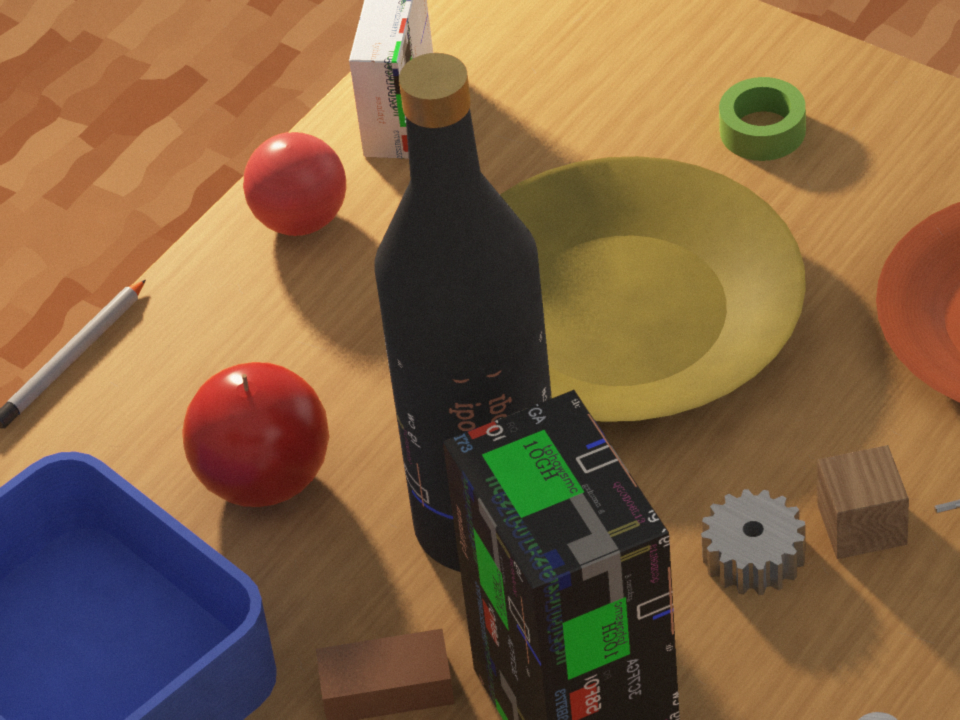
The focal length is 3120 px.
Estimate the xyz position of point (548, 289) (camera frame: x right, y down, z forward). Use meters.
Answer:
(0.037, -0.038, 1.677)

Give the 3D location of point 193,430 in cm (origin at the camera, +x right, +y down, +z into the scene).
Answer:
(-14.3, 3.5, 156.2)

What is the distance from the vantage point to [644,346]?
5.392ft

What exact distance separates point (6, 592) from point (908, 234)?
511mm

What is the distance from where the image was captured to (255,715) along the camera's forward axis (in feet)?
4.942

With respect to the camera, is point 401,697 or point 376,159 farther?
point 376,159

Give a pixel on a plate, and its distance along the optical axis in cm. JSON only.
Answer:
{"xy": [657, 282], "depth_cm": 167.4}

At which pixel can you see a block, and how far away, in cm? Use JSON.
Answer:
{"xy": [385, 676], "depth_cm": 149.0}

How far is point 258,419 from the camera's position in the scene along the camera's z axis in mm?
1549

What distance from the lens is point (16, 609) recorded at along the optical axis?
5.114 ft

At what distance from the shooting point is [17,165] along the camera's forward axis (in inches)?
115.42

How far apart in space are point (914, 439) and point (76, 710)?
1.456 ft

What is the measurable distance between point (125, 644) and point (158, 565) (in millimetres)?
46

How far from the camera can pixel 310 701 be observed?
150.9 cm

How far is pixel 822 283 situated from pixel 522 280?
294 mm

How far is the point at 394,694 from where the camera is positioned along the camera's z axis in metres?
1.489

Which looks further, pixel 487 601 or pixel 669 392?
pixel 669 392

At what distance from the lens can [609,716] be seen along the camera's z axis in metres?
1.418

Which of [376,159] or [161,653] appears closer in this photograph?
[161,653]
